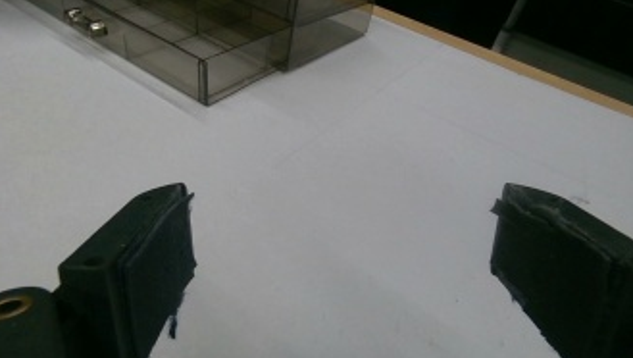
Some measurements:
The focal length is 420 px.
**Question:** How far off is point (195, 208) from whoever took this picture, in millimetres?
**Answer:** The camera is 194 millimetres from point (195, 208).

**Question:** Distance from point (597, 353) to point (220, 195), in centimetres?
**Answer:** The distance is about 16.6 centimetres.

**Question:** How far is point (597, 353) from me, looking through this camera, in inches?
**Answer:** It's roughly 2.8 inches from the lens.

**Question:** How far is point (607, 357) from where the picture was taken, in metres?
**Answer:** Roughly 0.069 metres.

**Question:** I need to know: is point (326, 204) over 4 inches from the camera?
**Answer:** Yes

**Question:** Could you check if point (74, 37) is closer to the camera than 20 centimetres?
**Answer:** No

